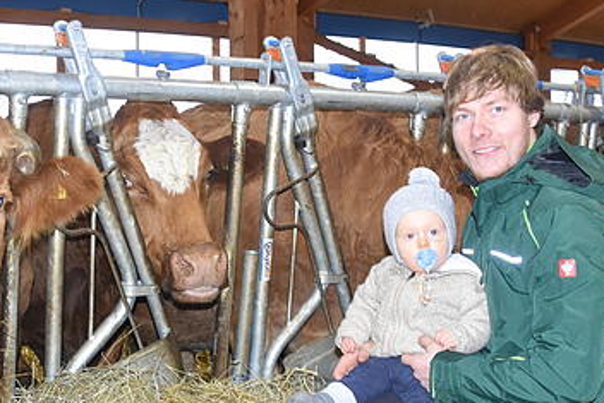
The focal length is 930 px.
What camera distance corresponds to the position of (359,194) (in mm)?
5088

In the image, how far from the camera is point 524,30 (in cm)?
2076

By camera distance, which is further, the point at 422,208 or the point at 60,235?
the point at 60,235

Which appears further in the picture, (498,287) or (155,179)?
(155,179)

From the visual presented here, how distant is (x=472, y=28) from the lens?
20120 mm

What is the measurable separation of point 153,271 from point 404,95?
4.91ft

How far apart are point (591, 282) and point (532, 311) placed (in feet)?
0.60

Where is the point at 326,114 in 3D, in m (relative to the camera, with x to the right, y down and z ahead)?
(0.14, -0.50, 5.39)

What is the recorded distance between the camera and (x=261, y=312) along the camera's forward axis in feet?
13.9

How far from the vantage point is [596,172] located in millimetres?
2674

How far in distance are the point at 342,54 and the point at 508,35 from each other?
16.5ft

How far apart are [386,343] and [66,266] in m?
2.41

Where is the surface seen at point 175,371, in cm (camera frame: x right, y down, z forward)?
(-52, 70, 375)

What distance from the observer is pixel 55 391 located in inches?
132

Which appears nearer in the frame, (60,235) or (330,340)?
(60,235)

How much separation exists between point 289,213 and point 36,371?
6.05ft

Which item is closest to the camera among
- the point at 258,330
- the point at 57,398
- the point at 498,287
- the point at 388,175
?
the point at 498,287

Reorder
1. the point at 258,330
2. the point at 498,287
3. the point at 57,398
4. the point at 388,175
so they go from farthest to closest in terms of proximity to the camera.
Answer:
the point at 388,175 > the point at 258,330 > the point at 57,398 > the point at 498,287

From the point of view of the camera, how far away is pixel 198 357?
4.83 metres

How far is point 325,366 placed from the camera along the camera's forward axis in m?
4.29

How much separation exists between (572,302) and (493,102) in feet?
2.20

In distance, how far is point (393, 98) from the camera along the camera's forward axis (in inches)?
179

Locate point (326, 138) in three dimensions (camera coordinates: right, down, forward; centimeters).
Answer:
(14, -36, 530)
